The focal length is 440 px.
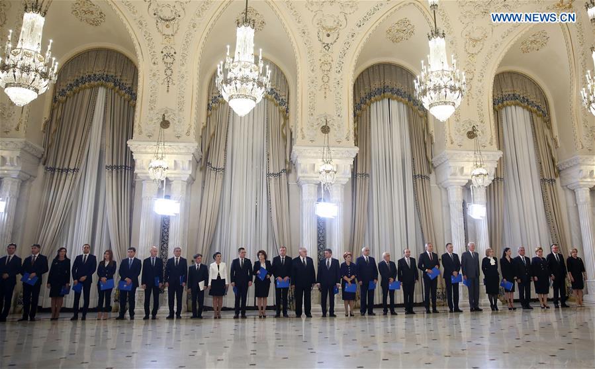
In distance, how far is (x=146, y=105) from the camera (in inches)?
403

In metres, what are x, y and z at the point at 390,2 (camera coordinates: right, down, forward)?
(2.25, -4.40, 10.80)

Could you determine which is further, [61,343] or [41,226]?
[41,226]

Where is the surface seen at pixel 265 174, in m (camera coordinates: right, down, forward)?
(-0.83, -0.26, 11.44)

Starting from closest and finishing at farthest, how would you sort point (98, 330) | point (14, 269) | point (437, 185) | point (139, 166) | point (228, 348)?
point (228, 348) < point (98, 330) < point (14, 269) < point (139, 166) < point (437, 185)

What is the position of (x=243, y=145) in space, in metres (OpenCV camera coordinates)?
(-1.40, -1.02, 11.60)

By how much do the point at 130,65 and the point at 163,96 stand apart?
2239 mm

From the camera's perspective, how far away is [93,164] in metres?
11.0

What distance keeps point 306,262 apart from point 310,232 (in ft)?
3.52

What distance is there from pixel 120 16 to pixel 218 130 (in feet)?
11.3

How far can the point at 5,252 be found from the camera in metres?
9.56

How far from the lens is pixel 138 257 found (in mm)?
9617

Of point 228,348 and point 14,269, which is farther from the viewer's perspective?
point 14,269

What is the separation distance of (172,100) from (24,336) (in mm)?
5968

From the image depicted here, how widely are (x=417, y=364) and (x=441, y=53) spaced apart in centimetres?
558

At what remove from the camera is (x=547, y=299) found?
426 inches

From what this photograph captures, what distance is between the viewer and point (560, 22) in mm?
11297

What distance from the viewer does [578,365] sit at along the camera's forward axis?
3881 millimetres

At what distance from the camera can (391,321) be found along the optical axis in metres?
7.71

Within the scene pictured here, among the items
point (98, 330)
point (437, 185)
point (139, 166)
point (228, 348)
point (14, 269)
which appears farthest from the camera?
point (437, 185)

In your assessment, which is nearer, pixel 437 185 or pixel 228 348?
pixel 228 348

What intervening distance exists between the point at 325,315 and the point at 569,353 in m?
5.07

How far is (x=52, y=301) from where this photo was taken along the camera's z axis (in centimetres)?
858
